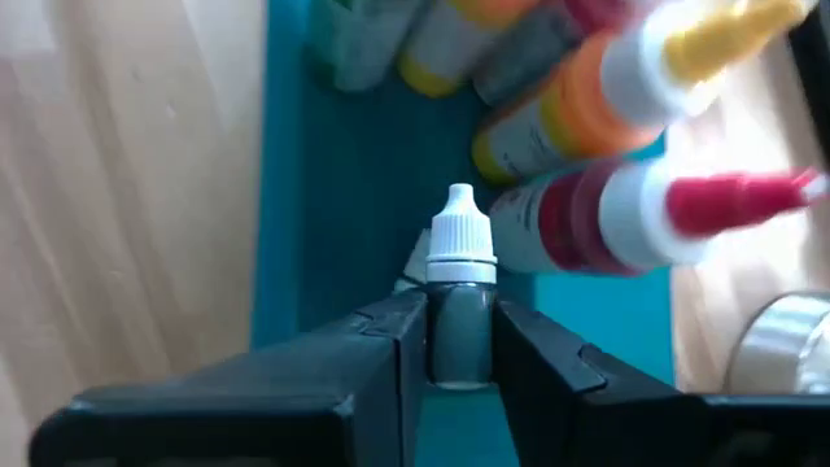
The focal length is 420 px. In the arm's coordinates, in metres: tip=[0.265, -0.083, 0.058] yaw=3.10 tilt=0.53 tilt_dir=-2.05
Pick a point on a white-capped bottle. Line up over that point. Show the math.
White-capped bottle: pixel (461, 292)
Going straight down, the gripper lands at: (464, 306)
Error right in the picture ≈ -0.006 m
Error up in the picture ≈ 0.004 m
Picture right, in the arm's axes = (cos(yaw), sin(yaw)) = (cos(3.10), sin(3.10)) = (-0.999, 0.042)
Picture up, in the arm's axes = (-sin(yaw), cos(yaw)) = (-0.042, -0.999)
Move = error right × picture right + error up × picture up = -0.006 × (-0.999, 0.042) + 0.004 × (-0.042, -0.999) = (0.006, -0.004) m
New position = tip + move = (0.265, -0.083) + (0.006, -0.004) = (0.271, -0.087) m
Distance to move = √(0.006² + (-0.004)²) = 0.007 m
Already lined up (within 0.02 m)? 0.007 < 0.02, so yes
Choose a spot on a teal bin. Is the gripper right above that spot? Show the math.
Teal bin: pixel (344, 195)
Going straight down, the gripper lands at: (464, 306)
Error right in the picture ≈ -0.028 m
Error up in the picture ≈ 0.042 m
Picture right, in the arm's axes = (cos(yaw), sin(yaw)) = (cos(3.10), sin(3.10)) = (-0.999, 0.042)
Picture up, in the arm's axes = (-sin(yaw), cos(yaw)) = (-0.042, -0.999)
Move = error right × picture right + error up × picture up = -0.028 × (-0.999, 0.042) + 0.042 × (-0.042, -0.999) = (0.026, -0.043) m
New position = tip + move = (0.265, -0.083) + (0.026, -0.043) = (0.291, -0.126) m
Distance to move = √(0.026² + (-0.043)²) = 0.050 m
Lined up (within 0.02 m)? 0.050 ≥ 0.02, so no
